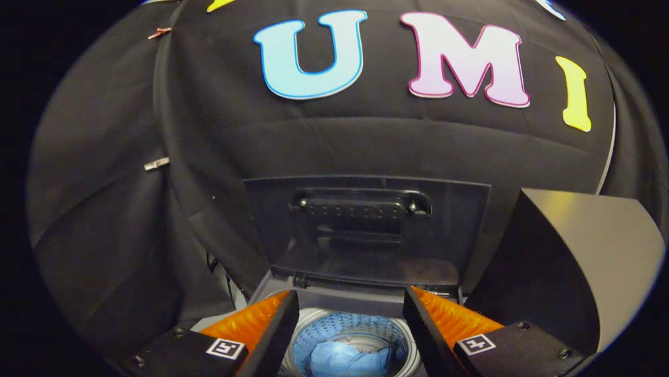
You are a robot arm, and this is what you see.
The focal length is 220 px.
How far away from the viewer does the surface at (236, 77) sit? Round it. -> 52 cm.
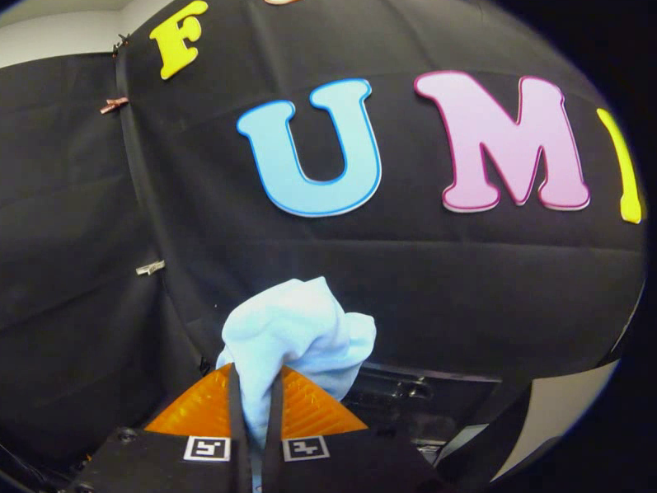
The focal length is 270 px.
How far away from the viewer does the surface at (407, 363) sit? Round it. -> 63 cm.
